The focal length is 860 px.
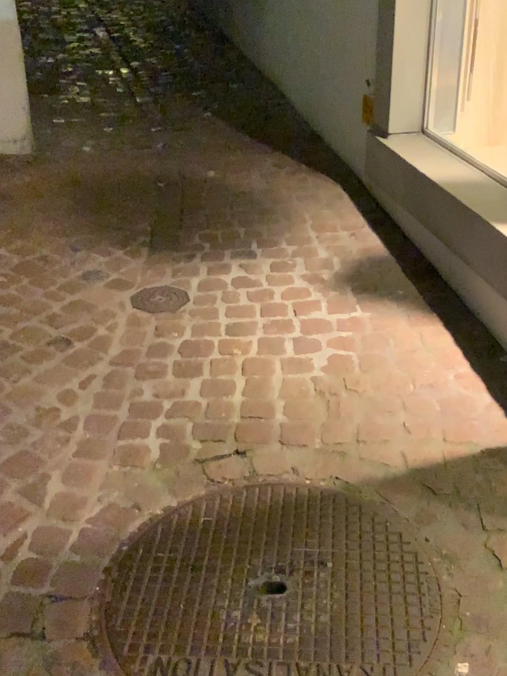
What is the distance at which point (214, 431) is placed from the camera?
2.25 metres

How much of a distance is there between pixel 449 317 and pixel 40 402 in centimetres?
128

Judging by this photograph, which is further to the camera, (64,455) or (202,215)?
(202,215)

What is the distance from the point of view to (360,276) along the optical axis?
2.98m

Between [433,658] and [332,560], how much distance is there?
321 millimetres

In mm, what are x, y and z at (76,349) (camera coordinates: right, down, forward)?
(-526, 36, 2582)

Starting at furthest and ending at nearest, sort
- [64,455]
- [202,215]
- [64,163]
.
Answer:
[64,163], [202,215], [64,455]

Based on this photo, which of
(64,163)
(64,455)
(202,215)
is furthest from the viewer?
(64,163)

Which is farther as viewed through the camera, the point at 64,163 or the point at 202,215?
the point at 64,163

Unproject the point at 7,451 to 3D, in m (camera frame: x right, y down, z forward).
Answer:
(-0.61, 0.28, 2.16)

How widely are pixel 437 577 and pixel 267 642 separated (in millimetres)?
391

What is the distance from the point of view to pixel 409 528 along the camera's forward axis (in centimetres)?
191

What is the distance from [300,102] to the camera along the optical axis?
4.53m

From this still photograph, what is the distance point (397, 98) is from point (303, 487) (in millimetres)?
1821

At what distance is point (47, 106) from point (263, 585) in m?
3.59

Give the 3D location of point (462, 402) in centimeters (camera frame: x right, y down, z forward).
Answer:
(56, 17, 230)

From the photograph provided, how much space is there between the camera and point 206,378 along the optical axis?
2457 millimetres

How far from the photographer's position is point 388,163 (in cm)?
325

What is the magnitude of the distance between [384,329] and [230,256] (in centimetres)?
74

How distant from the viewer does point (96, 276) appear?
300 cm

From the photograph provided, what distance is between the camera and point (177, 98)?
16.2 feet

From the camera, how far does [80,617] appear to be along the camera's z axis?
1.72 meters
